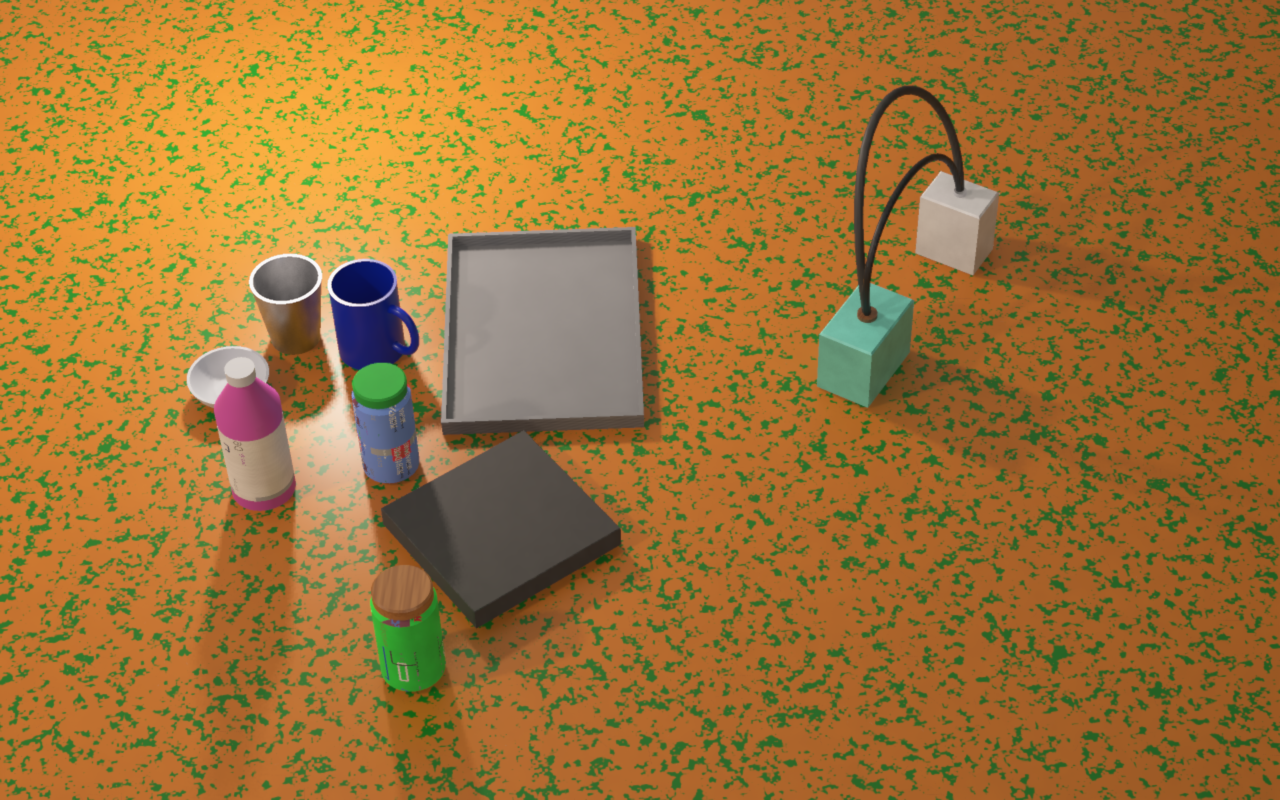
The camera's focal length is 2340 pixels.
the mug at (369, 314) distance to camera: 2.53m.
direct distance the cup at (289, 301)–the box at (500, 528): 0.37m.
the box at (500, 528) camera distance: 2.39m.
